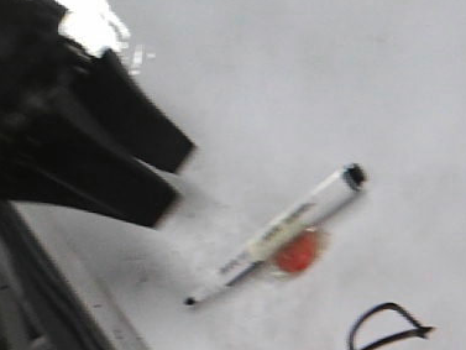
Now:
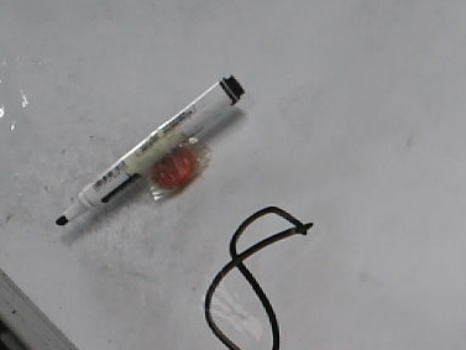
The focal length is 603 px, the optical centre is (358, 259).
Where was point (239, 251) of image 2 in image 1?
[357, 347]
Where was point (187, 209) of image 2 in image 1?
[306, 293]
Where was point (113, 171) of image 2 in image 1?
[237, 259]
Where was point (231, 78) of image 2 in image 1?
[354, 167]
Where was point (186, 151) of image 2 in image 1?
[306, 238]
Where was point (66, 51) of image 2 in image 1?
[190, 107]
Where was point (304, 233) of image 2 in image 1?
[424, 336]
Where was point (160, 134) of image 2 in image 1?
[281, 225]
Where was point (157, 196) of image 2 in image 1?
[278, 277]
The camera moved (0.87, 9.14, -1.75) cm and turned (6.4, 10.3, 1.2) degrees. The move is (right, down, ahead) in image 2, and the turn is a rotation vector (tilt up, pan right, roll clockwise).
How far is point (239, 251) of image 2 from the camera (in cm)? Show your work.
Match in image 1: (357, 347)
Lens distortion: small
Corrected for the turn = (357, 347) rotated by (-6.4, -10.3, -1.2) degrees = (249, 421)
Parallax in y = 421 − 251 = 170 px
Pixels from centre = 421 − 259 = 162 px
Depth = (focal length × move down − pixels from centre × move ahead) / parallax = (603 × 9.14 − 162 × (-1.75)) / 170 = (5511.42 − (-283.5)) / 170 = 5794.92 / 170 = 34.1 cm
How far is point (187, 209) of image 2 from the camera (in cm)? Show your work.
Match in image 1: (306, 293)
Lens distortion: small
Corrected for the turn = (306, 293) rotated by (-6.4, -10.3, -1.2) degrees = (194, 366)
Parallax in y = 366 − 209 = 157 px
Pixels from centre = 366 − 259 = 107 px
Depth = (focal length × move down − pixels from centre × move ahead) / parallax = (603 × 9.14 − 107 × (-1.75)) / 157 = (5511.42 − (-187.25)) / 157 = 5698.67 / 157 = 36.3 cm
